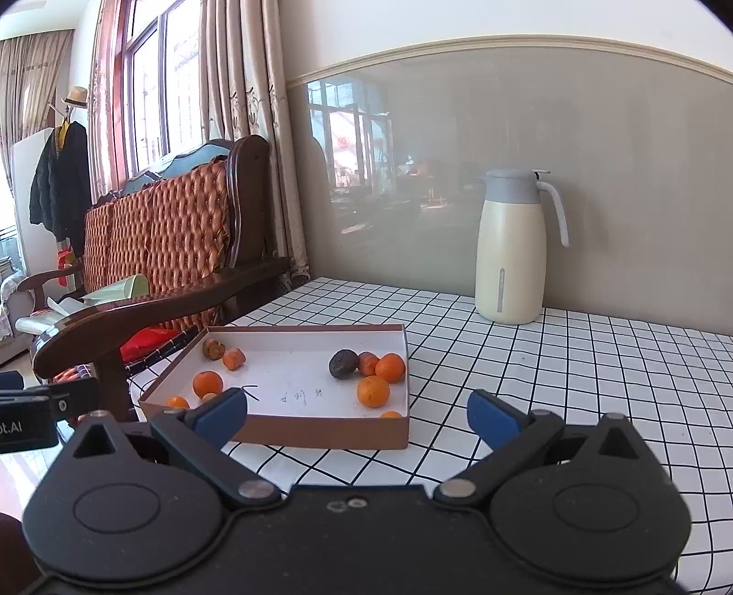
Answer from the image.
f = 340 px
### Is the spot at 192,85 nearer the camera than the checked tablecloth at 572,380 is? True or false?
false

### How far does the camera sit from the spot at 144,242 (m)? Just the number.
1.043

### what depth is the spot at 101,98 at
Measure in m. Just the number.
1.279

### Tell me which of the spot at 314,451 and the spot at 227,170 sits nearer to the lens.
spot at 314,451

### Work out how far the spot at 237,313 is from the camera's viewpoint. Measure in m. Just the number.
0.792

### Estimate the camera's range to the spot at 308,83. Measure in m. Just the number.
0.740

